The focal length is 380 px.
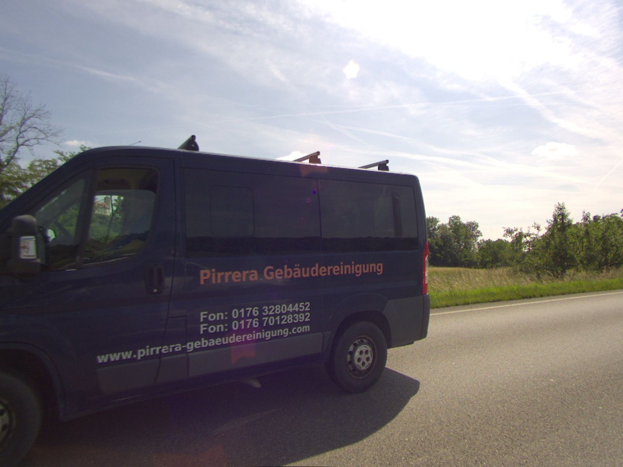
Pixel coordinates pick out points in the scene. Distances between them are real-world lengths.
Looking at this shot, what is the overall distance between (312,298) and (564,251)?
76.9 ft

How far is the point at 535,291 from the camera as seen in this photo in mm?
11444

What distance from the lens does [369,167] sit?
15.0 ft

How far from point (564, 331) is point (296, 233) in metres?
5.51

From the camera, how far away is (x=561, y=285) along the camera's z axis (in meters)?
12.5

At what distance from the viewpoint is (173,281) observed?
2.78 metres

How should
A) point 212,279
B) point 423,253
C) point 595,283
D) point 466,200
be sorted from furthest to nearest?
1. point 595,283
2. point 466,200
3. point 423,253
4. point 212,279

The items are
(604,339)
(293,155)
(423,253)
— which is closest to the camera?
(293,155)

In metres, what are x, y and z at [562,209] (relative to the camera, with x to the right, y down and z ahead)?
(15.22, -1.42, 24.07)

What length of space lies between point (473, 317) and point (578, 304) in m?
6.27

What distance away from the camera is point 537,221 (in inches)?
997

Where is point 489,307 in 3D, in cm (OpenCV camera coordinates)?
(397, 160, 877)

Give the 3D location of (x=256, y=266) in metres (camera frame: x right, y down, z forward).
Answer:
(-0.47, 0.26, 3.18)

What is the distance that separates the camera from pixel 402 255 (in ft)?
13.3

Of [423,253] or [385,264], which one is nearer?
[385,264]

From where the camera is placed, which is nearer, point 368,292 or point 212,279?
point 212,279

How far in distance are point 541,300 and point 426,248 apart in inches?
291

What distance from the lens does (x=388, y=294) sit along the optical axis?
396cm

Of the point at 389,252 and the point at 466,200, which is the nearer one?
the point at 389,252

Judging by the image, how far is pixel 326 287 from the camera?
3.58 m

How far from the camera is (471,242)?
185 inches

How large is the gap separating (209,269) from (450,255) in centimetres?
287

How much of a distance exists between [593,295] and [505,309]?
424cm
